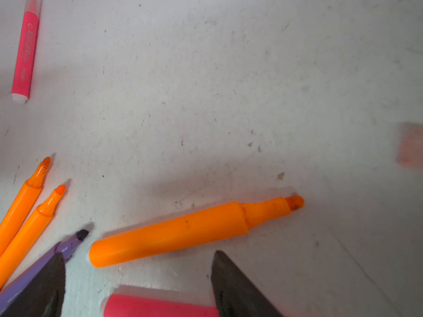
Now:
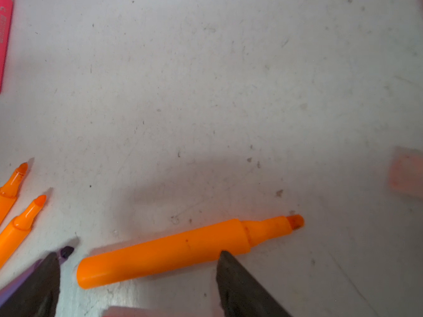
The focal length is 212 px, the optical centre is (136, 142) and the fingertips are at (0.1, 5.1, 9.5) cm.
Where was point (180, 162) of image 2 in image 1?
[183, 150]
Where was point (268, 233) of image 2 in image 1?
[266, 214]
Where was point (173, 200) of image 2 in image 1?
[176, 186]
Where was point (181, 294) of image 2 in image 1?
[184, 274]
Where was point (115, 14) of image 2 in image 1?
[124, 18]
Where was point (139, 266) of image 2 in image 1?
[145, 247]
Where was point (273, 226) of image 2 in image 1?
[271, 207]
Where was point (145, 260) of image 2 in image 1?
[150, 242]
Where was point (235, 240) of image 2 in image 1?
[233, 221]
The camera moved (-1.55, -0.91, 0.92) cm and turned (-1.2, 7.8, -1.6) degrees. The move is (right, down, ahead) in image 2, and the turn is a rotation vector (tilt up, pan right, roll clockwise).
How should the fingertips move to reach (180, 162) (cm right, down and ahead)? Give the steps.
Match in image 1: (183, 150)
Lens distortion: small
Corrected for the turn = (183, 150) rotated by (1.2, -7.8, 1.6) degrees = (153, 146)
Shift in x = 153 − 180 = -27 px
Pixels from centre = 153 − 136 = 17 px
Depth = (focal length × move right − pixels from centre × move ahead) / shift = (212 × (-1.55) − 17 × 0.92) / (-27) = (-328.6 − 15.64) / (-27) = -344.24 / (-27) = 12.7 cm
Right of the camera = (x − centre x) × depth / focal length = (180 − 136) × 12.7 / 212 = 2.6 cm
Down from the camera = (y − centre y) × depth / focal length = (162 − 142) × 12.7 / 212 = 1.2 cm
Offset = (right, down, depth) − fingertips = (2.6, 1.2, 12.7) − (0.1, 5.1, 9.5) = (2.5, -3.9, 3.2) cm
Between the fingers? no
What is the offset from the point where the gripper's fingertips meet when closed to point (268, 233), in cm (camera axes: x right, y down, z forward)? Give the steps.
Match in image 1: (266, 214)
Lens distortion: small
Corrected for the turn = (266, 214) rotated by (1.2, -7.8, 1.6) degrees = (227, 207)
Shift in x = 227 − 268 = -41 px
Pixels from centre = 227 − 136 = 91 px
Depth = (focal length × move right − pixels from centre × move ahead) / shift = (212 × (-1.55) − 91 × 0.92) / (-41) = (-328.6 − 83.72) / (-41) = -412.32 / (-41) = 10.1 cm
Right of the camera ≈ 6.3 cm
Down from the camera ≈ 4.0 cm
Offset = (right, down, depth) − fingertips = (6.3, 4.0, 10.1) − (0.1, 5.1, 9.5) = (6.2, -1.1, 0.6) cm
Between the fingers? no
